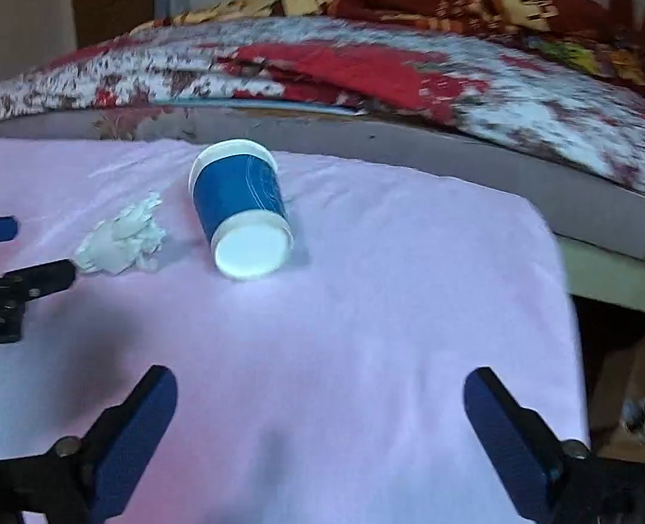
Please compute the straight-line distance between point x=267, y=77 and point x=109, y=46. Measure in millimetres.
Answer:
723 millimeters
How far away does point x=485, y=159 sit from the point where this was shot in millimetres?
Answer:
378 millimeters
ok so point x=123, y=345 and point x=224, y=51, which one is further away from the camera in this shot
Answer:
Point x=224, y=51
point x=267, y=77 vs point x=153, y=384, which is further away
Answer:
Point x=267, y=77
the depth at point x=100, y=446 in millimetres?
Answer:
65 millimeters
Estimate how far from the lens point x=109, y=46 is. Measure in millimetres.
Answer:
761 millimeters
